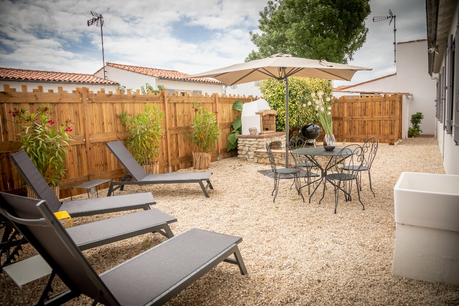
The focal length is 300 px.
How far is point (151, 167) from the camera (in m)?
6.672
